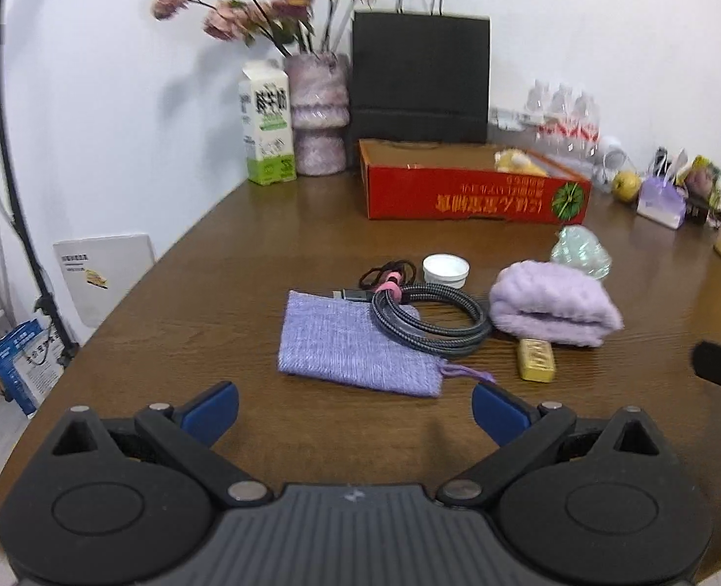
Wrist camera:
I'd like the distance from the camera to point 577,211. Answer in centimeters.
46.7 cm
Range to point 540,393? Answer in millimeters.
214 mm
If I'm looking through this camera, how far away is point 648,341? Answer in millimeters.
249 mm
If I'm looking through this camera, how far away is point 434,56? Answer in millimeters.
562 mm
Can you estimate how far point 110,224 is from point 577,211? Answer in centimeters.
112.2 cm
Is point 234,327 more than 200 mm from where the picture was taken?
yes
